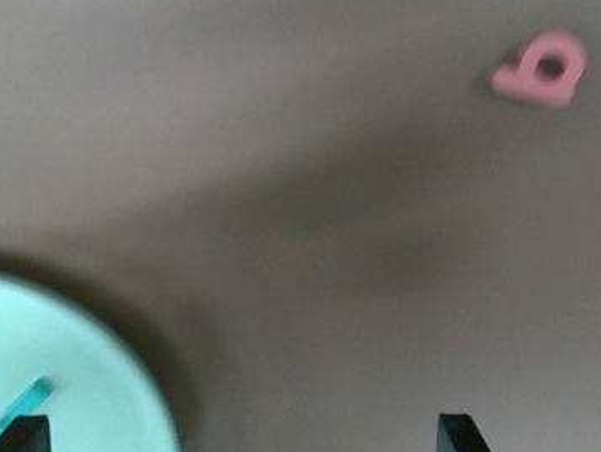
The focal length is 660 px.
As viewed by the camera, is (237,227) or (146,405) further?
(146,405)

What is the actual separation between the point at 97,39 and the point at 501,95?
16.1 centimetres

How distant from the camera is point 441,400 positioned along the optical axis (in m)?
0.324

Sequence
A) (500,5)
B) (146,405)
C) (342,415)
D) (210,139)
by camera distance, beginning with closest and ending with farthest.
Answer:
(500,5) < (210,139) < (146,405) < (342,415)

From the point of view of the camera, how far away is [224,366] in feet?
1.035

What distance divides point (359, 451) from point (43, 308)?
17.0 cm

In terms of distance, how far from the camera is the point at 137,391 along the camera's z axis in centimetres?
30.3

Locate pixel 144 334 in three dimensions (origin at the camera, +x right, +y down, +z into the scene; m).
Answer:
(-0.073, 0.050, 0.308)

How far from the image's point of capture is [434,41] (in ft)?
0.818

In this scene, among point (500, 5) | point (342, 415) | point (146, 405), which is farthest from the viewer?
point (342, 415)

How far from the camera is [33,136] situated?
0.267 meters

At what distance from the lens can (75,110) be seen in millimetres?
262

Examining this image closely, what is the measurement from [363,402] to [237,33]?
185 millimetres

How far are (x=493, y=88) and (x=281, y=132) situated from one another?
0.086m

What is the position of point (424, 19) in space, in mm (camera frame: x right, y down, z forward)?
(47, -79, 246)

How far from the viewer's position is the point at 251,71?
255 millimetres

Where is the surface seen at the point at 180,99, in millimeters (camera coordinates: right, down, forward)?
(-48, -51, 260)

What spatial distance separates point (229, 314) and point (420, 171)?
4.25 inches

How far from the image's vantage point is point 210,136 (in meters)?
0.266

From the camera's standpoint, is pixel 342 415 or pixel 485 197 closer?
pixel 485 197

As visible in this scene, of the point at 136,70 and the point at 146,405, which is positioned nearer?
the point at 136,70

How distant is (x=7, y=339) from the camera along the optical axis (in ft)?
0.996

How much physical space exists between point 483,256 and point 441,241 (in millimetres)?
20
